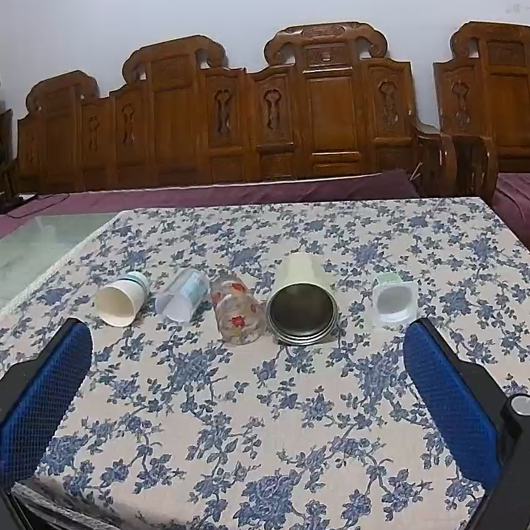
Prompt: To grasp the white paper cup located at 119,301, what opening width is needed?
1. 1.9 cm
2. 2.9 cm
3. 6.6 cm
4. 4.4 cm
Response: 3

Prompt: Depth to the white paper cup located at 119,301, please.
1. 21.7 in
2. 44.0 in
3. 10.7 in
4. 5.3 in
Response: 1

